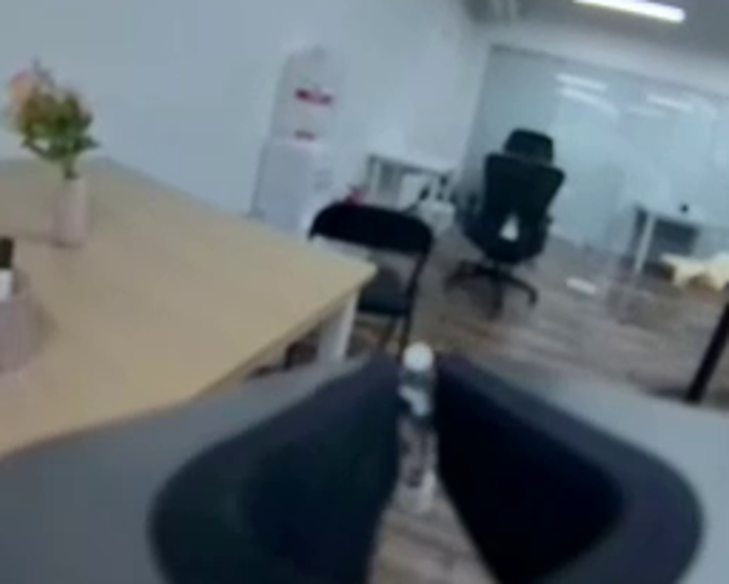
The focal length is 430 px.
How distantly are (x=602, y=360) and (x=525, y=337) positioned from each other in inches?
18.89

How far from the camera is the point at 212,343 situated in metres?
0.602

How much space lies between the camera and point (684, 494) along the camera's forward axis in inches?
2.00

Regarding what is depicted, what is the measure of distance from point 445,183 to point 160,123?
3912 millimetres

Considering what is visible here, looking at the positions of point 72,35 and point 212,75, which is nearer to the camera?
point 72,35

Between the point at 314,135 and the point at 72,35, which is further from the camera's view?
the point at 314,135

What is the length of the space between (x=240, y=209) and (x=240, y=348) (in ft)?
5.294

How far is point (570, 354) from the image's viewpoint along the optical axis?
7.970ft

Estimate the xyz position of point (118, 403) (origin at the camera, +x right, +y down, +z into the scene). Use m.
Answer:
(-0.261, 0.130, 0.455)

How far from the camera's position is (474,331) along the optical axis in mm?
2500

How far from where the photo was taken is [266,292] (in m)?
0.778

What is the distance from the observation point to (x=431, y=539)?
1342mm

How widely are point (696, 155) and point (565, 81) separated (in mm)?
2011

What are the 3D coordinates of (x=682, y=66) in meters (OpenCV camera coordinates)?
(4.086, -2.609, 4.058)

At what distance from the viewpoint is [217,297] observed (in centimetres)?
71.5

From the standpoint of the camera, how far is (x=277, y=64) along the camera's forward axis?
6.099 ft

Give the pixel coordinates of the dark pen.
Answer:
(4,260)

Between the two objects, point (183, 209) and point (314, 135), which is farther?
point (314, 135)
